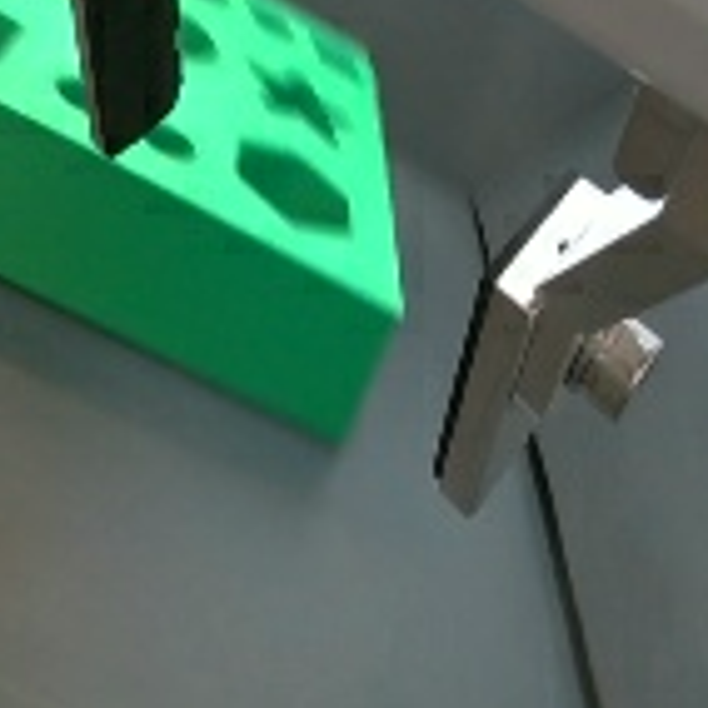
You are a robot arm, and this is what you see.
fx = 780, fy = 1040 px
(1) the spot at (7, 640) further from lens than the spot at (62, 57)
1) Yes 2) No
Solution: 2
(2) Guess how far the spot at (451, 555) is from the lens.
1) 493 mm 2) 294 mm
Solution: 2
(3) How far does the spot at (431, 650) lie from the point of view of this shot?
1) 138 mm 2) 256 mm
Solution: 2
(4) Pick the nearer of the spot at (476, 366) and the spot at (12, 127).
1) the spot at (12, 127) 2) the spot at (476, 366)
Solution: 2
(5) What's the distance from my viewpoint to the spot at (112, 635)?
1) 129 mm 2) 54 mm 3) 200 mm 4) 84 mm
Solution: 3
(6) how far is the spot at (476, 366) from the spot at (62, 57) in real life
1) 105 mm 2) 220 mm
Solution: 2
